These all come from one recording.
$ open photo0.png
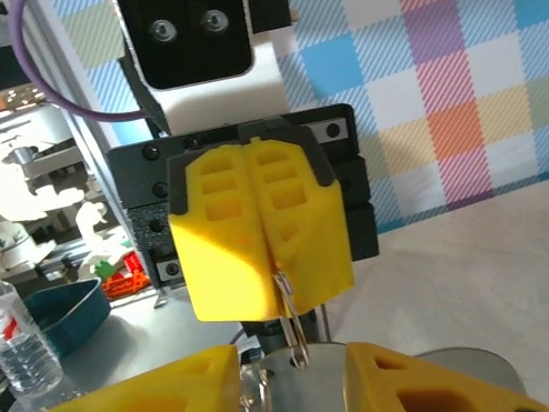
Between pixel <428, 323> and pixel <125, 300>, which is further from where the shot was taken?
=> Pixel <125, 300>.
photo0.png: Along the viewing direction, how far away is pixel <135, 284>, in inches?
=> 36.2 in.
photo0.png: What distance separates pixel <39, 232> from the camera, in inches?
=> 52.6 in.
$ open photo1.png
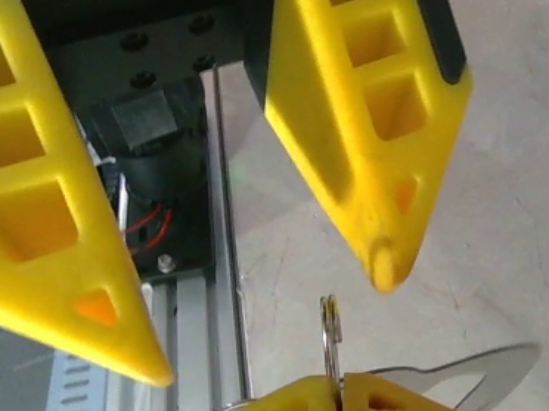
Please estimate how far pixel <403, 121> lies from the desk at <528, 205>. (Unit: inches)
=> 15.3 in.
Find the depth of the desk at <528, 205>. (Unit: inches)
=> 17.6 in.
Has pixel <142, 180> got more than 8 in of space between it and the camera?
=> Yes.
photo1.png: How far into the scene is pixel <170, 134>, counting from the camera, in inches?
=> 16.9 in.
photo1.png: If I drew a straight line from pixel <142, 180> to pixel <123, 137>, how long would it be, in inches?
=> 2.0 in.
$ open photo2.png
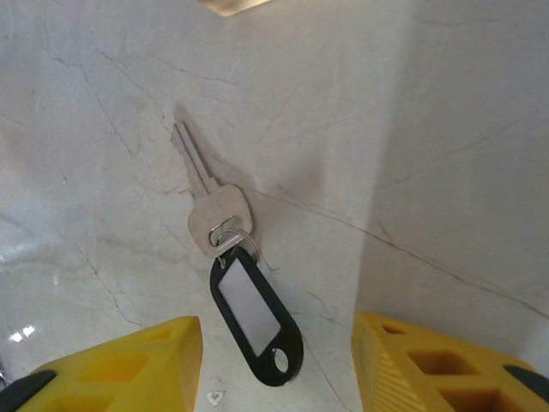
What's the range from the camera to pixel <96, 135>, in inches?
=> 6.4 in.
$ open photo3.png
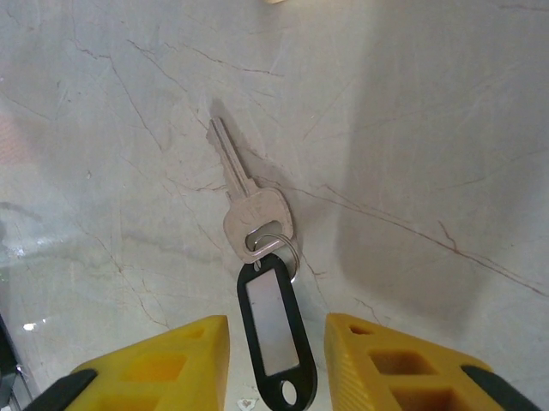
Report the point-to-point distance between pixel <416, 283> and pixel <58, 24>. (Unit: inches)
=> 8.8 in.
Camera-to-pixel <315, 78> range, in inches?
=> 3.9 in.
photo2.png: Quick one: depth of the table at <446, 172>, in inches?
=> 3.1 in.
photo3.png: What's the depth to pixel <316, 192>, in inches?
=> 4.0 in.
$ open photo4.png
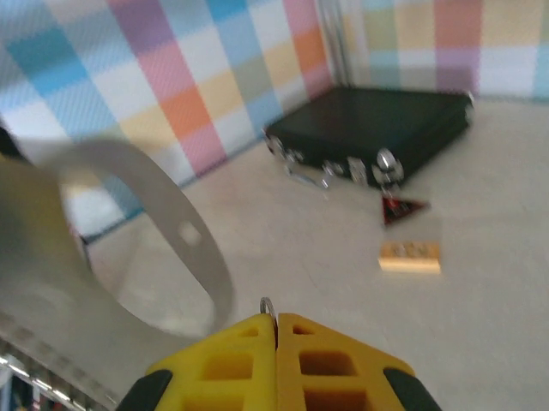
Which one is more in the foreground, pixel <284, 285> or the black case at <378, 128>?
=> Pixel <284, 285>.
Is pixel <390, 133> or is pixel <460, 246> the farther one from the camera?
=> Pixel <390, 133>.
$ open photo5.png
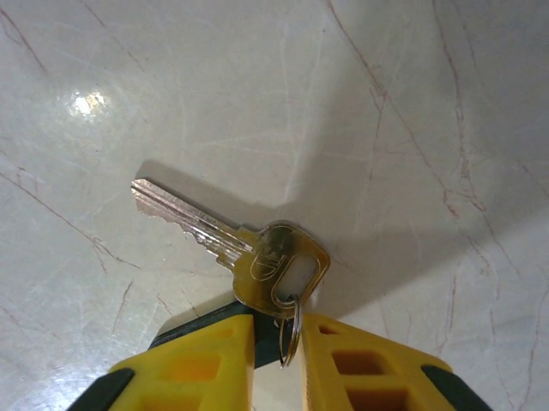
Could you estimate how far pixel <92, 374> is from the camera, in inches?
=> 4.2 in.
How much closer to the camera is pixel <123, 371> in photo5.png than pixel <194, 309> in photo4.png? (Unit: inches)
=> 13.7 in.
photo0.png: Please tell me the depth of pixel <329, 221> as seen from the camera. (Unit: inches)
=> 4.6 in.
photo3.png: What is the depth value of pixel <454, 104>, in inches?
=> 3.1 in.
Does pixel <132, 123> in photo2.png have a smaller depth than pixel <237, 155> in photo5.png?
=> No.
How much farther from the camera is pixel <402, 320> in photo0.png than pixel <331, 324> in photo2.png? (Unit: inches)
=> 17.7 in.
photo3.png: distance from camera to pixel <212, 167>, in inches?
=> 4.9 in.
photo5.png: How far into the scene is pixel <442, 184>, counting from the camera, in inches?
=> 3.1 in.
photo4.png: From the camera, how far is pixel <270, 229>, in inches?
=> 19.4 in.
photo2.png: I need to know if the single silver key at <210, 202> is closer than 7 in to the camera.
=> Yes.
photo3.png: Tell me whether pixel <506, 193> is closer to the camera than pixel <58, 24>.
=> Yes.
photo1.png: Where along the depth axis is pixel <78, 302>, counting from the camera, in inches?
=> 3.3 in.
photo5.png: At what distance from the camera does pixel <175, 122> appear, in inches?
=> 3.0 in.
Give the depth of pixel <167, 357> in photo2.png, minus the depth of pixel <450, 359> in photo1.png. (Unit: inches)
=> -12.1 in.
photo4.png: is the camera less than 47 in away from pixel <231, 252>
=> Yes.
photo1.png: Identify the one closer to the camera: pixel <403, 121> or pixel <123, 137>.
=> Pixel <403, 121>.
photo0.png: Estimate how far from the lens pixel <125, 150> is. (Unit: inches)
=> 6.5 in.
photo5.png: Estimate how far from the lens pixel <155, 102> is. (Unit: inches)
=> 3.0 in.
